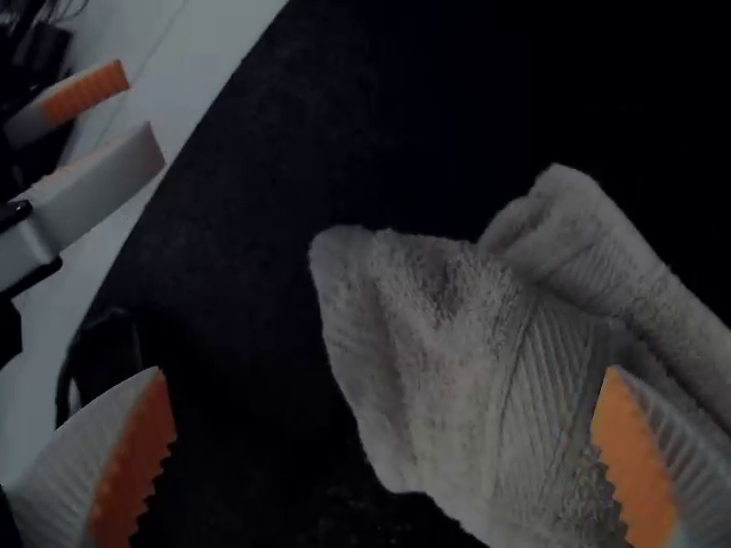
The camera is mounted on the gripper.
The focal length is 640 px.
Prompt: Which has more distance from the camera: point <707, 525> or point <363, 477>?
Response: point <363, 477>

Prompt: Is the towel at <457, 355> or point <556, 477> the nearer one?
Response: point <556, 477>

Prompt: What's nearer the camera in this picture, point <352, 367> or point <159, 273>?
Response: point <352, 367>

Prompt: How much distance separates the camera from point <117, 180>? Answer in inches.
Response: 6.0

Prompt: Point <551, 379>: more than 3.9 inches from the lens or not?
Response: Yes

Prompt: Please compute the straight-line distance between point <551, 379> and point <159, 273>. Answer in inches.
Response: 12.4

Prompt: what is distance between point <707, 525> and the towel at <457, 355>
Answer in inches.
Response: 3.6

